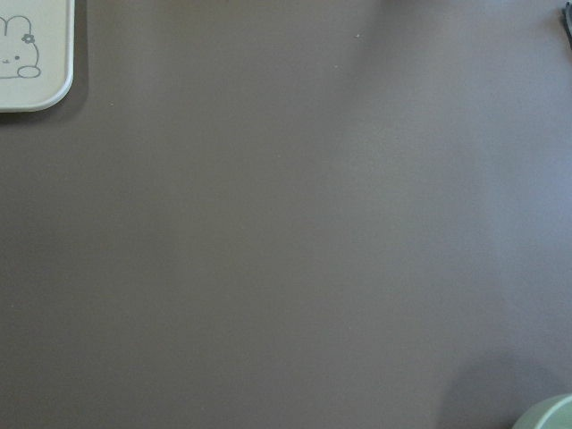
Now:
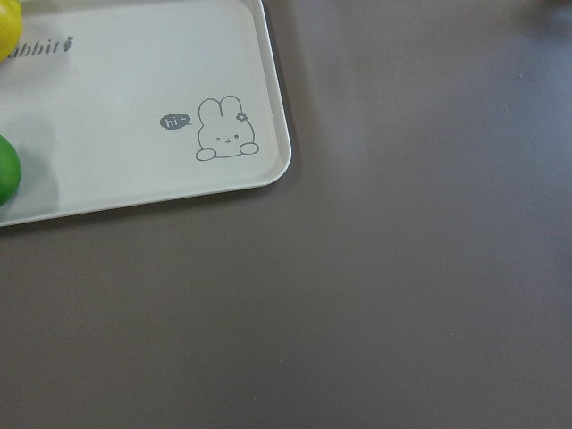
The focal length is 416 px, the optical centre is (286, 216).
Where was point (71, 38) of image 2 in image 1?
out of view
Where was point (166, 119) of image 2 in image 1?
out of view
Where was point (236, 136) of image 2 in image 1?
[17, 57]
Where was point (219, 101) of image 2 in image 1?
[6, 20]
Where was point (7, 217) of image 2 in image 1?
out of view
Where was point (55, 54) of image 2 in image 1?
out of view
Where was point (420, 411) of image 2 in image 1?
[172, 378]
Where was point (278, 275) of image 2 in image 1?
[31, 210]
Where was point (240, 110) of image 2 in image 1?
[29, 31]
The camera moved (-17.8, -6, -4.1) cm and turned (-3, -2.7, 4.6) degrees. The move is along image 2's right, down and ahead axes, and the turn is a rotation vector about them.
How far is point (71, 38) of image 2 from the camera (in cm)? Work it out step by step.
Same point in image 1: out of view, so can't triangulate
Depth by eye: about 40.8 cm
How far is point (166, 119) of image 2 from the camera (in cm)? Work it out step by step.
Same point in image 1: out of view, so can't triangulate
Depth by eye: about 39.9 cm
